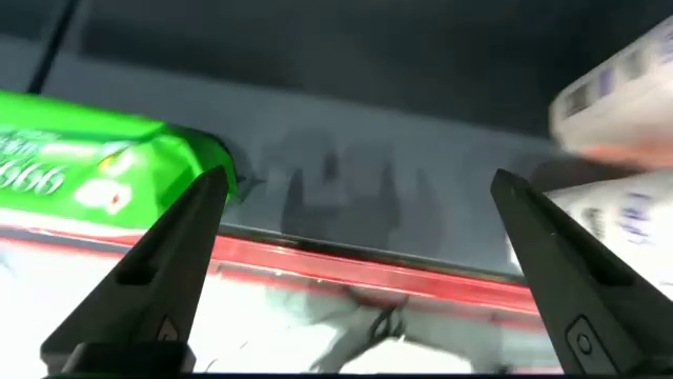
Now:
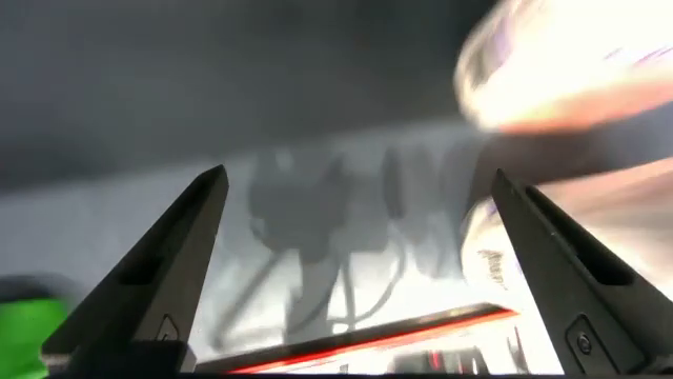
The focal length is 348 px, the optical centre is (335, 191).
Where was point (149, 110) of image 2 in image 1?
[327, 49]
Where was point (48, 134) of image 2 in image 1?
[252, 42]
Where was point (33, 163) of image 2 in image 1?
[235, 58]
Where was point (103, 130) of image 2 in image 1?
[290, 51]
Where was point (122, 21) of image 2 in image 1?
out of view
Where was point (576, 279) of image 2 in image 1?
on the gripper
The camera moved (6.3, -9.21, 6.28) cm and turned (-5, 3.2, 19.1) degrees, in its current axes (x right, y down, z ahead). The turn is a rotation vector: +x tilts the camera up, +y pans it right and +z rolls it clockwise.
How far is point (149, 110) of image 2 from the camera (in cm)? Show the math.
Match in image 1: (327, 49)
Lens distortion: small
Corrected for the turn = (327, 49) rotated by (5, -3.2, -19.1) degrees = (254, 26)
Parallax in x = 254 - 149 = 105 px
Pixels from centre = 254 - 335 = -81 px
Depth = (focal length × move right - pixels from centre × move ahead) / parallax = (348 × 6.3 - (-81) × 6.28) / 105 = (2192.4 - (-508.68)) / 105 = 2701.08 / 105 = 25.7 cm
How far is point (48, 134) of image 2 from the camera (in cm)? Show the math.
Match in image 1: (252, 42)
Lens distortion: small
Corrected for the turn = (252, 42) rotated by (5, -3.2, -19.1) degrees = (175, 43)
Parallax in x = 175 - 48 = 127 px
Pixels from centre = 175 - 335 = -160 px
Depth = (focal length × move right - pixels from centre × move ahead) / parallax = (348 × 6.3 - (-160) × 6.28) / 127 = (2192.4 - (-1004.8)) / 127 = 3197.2 / 127 = 25.2 cm
